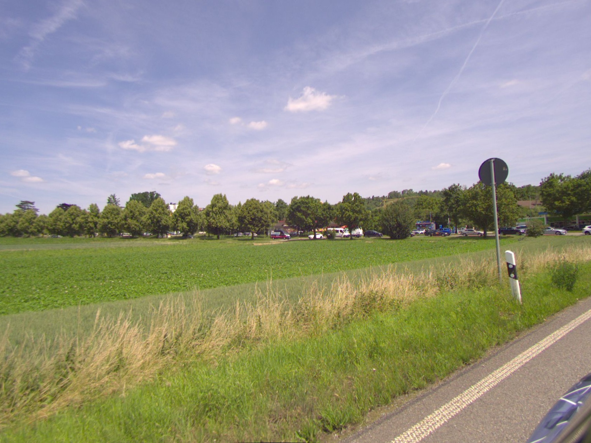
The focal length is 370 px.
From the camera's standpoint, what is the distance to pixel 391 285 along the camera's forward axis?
15486 millimetres

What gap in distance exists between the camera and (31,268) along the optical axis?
2750cm

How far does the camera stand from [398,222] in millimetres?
69758

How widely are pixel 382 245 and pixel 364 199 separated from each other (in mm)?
21426

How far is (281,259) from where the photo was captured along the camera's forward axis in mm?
32655

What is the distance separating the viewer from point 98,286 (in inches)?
729

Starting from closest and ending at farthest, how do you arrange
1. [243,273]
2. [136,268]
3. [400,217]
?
[243,273], [136,268], [400,217]

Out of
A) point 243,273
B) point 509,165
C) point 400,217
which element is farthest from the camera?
point 400,217

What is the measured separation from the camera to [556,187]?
77.9m

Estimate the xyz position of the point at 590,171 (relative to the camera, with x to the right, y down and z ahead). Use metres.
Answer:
(59.42, -9.84, 77.02)

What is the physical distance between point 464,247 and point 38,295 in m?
43.5

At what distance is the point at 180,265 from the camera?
28883mm

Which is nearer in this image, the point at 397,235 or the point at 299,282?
the point at 299,282

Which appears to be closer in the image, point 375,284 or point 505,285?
point 505,285

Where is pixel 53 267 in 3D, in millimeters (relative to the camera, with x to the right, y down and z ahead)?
(-19284, 3556, 28374)

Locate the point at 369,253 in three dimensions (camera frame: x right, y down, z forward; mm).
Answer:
(7880, 3279, 39670)

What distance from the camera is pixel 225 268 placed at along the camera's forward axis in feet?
87.8

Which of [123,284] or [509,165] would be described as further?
[123,284]

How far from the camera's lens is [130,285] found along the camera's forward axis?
62.0ft

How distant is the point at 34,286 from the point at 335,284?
50.8ft

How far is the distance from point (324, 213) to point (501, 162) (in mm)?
67409

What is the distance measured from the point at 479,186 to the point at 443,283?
60.4 m

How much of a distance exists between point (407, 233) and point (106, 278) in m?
58.9
